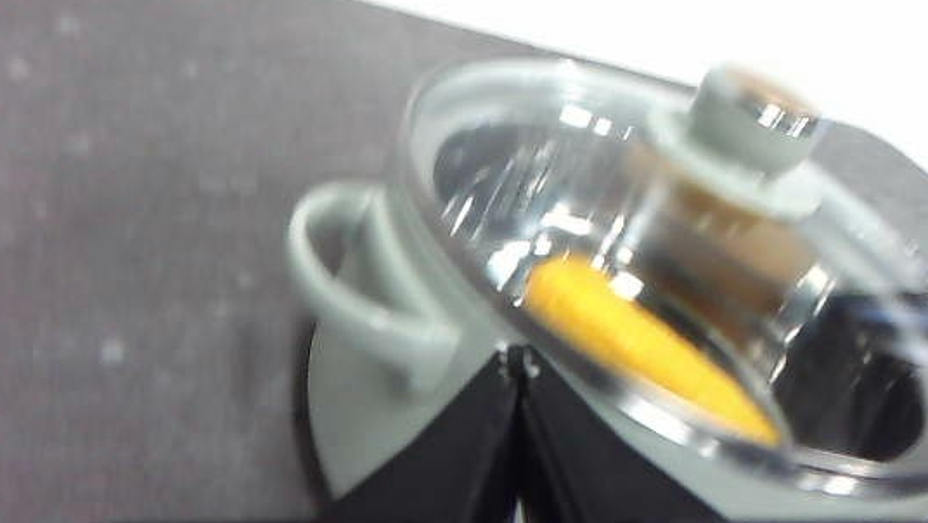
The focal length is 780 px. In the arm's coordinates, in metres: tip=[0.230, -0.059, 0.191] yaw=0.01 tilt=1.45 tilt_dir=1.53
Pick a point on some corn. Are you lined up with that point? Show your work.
Corn: at (643, 342)
Going straight down, the gripper lands: below the picture
Gap right in the picture: about 0.091 m
Gap up in the picture: about 0.160 m
Picture right, in the arm's axes = (cos(yaw), sin(yaw)) = (cos(0.01), sin(0.01)) = (1.000, 0.010)
Picture up, in the arm's axes = (-sin(yaw), cos(yaw)) = (-0.010, 1.000)
Move = gap right * picture right + gap up * picture up = 0.091 * (1.000, 0.010) + 0.160 * (-0.010, 1.000) = (0.089, 0.161) m
New position = tip + move = (0.230, -0.059) + (0.089, 0.161) = (0.319, 0.102) m
Distance to move = sqrt(0.089^2 + 0.161^2) = 0.184 m
Lined up (within 0.02 m)? 0.184 >= 0.02, so no
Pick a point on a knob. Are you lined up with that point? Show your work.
Knob: at (750, 123)
Going straight down, the gripper lands: below the picture
Gap right in the picture: about 0.079 m
Gap up in the picture: about 0.144 m
Picture right, in the arm's axes = (cos(yaw), sin(yaw)) = (cos(0.01), sin(0.01)) = (1.000, 0.010)
Picture up, in the arm's axes = (-sin(yaw), cos(yaw)) = (-0.010, 1.000)
Move = gap right * picture right + gap up * picture up = 0.079 * (1.000, 0.010) + 0.144 * (-0.010, 1.000) = (0.078, 0.145) m
New position = tip + move = (0.230, -0.059) + (0.078, 0.145) = (0.308, 0.086) m
Distance to move = sqrt(0.078^2 + 0.145^2) = 0.165 m
Lined up (within 0.02 m)? 0.165 >= 0.02, so no
